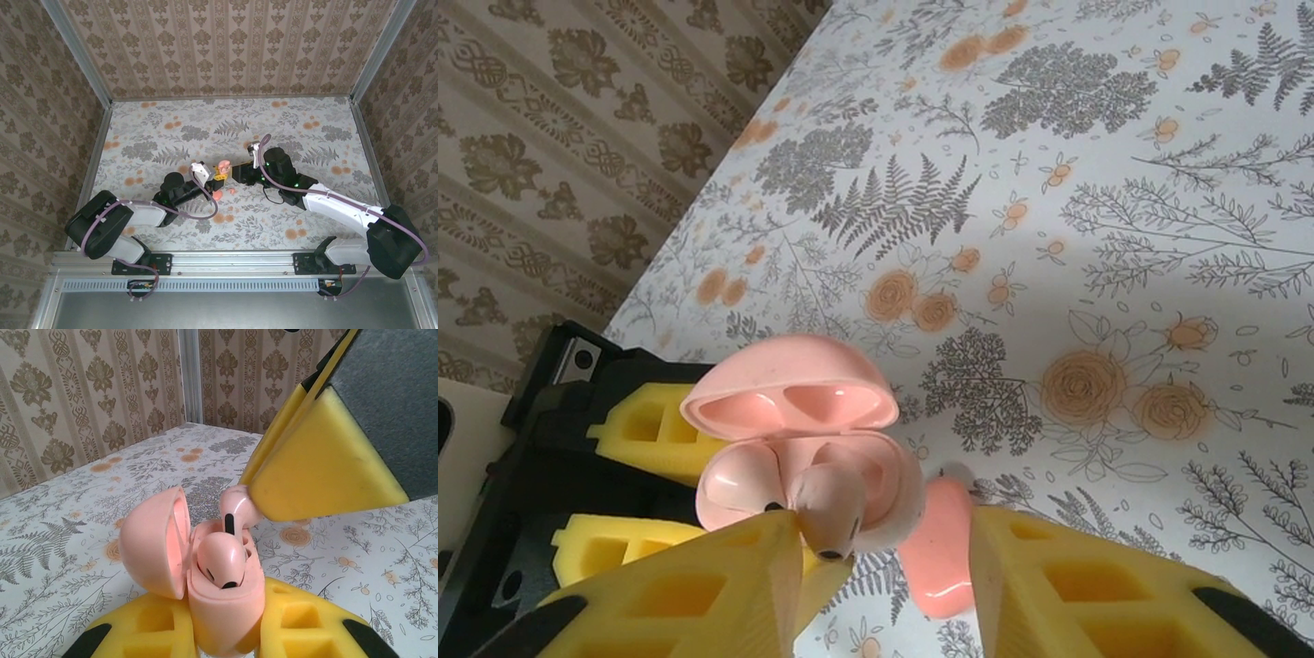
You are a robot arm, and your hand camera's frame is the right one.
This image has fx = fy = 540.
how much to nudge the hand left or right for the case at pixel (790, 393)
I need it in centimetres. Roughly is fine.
Left: 2 cm.

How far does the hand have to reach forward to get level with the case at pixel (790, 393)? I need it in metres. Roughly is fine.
0.02 m.

